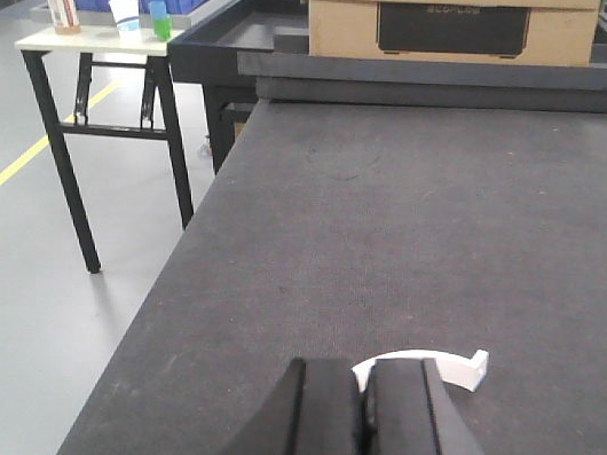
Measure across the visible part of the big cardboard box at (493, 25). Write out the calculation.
Real size: about 46.4 cm
Endpoints: (309, 25), (596, 25)
Size in pixels = 596 - 309 = 287 px
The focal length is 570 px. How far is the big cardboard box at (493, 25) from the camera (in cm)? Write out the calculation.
Distance from the camera = focal length * real size / size in pixels = 570 * 46.4 / 287 = 92.2 cm
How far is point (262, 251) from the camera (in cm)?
62.7
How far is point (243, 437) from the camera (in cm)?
8.6
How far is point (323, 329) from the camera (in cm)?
52.3
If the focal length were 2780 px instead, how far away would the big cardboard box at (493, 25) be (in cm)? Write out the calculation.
Distance from the camera = focal length * real size / size in pixels = 2780 * 46.4 / 287 = 449.4 cm
